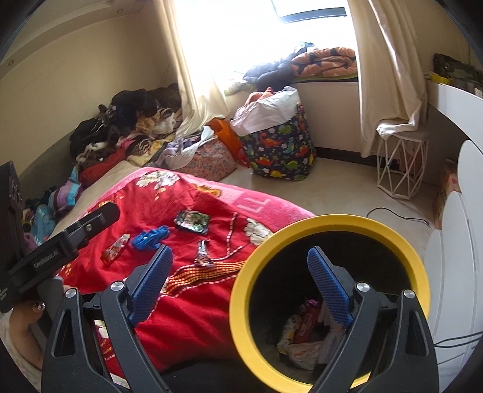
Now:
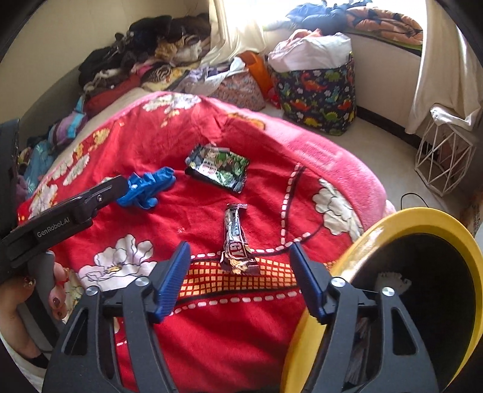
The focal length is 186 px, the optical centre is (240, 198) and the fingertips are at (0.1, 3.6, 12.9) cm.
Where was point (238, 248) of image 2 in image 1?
[204, 257]
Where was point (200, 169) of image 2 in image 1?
[183, 224]
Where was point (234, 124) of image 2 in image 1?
[200, 195]
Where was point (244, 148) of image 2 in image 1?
[206, 209]
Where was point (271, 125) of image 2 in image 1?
[225, 191]
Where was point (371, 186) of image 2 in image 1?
[291, 215]
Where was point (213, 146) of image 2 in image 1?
[189, 211]
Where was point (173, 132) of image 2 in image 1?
[164, 204]
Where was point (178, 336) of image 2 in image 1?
[178, 305]
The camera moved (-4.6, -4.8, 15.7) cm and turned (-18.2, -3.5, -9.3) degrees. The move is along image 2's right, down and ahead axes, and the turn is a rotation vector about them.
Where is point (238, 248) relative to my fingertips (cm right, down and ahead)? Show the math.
In image 1: (204, 257)
Lens distortion: small
Without the rotation = (204, 257) rotated by (18.2, 3.5, 9.3) degrees = (213, 191)
Disparity in y = 191 − 248 = -57 px
Pixels from centre = 191 − 198 = -7 px
Depth = (focal length × move down − pixels from centre × move ahead) / disparity = (186 × (-4.8) − (-7) × 15.7) / (-57) = (-892.8 − (-109.9)) / (-57) = -782.9 / (-57) = 13.7 cm
Right of the camera = (x − centre x) × depth / focal length = (238 − 240) × 13.7 / 186 = -0.1 cm
Down from the camera = (y − centre y) × depth / focal length = (248 − 198) × 13.7 / 186 = 3.7 cm
From the fingertips = (right, down, depth) − fingertips = (-0.1, 3.7, 13.7) − (0.1, 3.6, 12.9) = (-0.2, 0.1, 0.8) cm
If I closed now, would that point be between the fingertips? maybe
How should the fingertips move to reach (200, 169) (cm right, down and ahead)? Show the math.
In image 1: (183, 224)
Lens distortion: too large to triangulate
Depth by eye ≈ 21.2 cm
Right of the camera ≈ -4.7 cm
Down from the camera ≈ -3.4 cm
From the fingertips = (right, down, depth) − fingertips = (-4.7, -3.4, 21.2) − (0.1, 3.6, 12.9) = (-4.8, -7.0, 8.3) cm
If I closed now, would that point be between the fingertips? no
